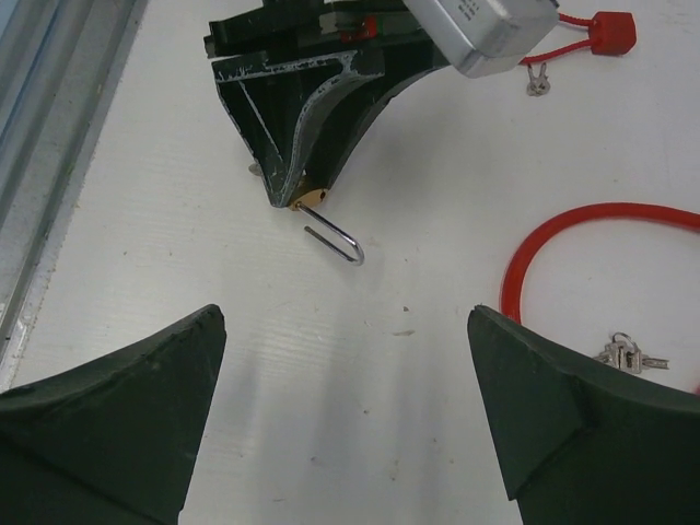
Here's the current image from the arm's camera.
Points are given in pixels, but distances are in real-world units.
What distance is there between the spot at pixel (308, 230) and the spot at pixel (675, 93)? Answer in a sentence.
Answer: The straight-line distance between the spot at pixel (308, 230) and the spot at pixel (675, 93) is 0.36 meters.
how far away is the spot at pixel (675, 93) from the camera in this shot
Answer in a sentence.
Answer: Relative to the camera, the spot at pixel (675, 93) sits at a depth of 0.38 meters.
Does the spot at pixel (73, 33) fall at a range of less than 0.2 meters from the camera?
Answer: no
Work out how far the spot at pixel (77, 217) is from the camera's viewpoint. Answer in a sentence.
Answer: The distance between the lens and the spot at pixel (77, 217) is 0.28 meters.
depth of the spot at pixel (450, 393)
Answer in a sentence.
Answer: From the look of it, the spot at pixel (450, 393) is 0.28 meters from the camera.
I'd like the distance from the camera to the spot at pixel (107, 277). Answer in a sentence.
Answer: The picture puts the spot at pixel (107, 277) at a depth of 0.27 meters.
Is it more than 0.4 meters from the camera to the spot at pixel (308, 230)?
Answer: no
the spot at pixel (237, 185) further than 0.4 meters from cam
Answer: no
